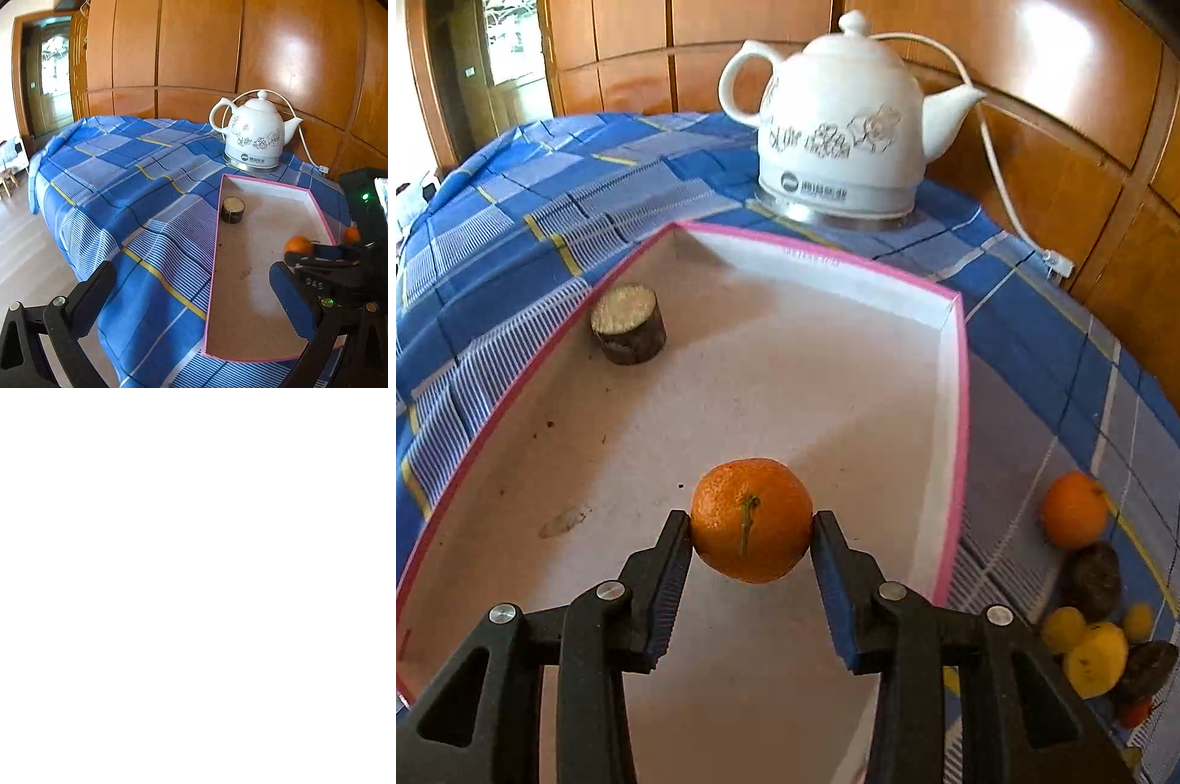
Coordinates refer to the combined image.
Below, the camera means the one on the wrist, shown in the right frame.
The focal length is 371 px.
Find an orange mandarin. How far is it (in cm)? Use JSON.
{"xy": [752, 529], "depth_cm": 10.6}
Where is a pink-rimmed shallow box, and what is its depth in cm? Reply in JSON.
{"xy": [956, 459], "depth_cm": 13.0}
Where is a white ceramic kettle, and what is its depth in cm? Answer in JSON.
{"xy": [837, 122], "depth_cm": 19.7}
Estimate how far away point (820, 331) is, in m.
0.200
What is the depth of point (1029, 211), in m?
0.267
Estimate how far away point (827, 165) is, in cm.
22.7
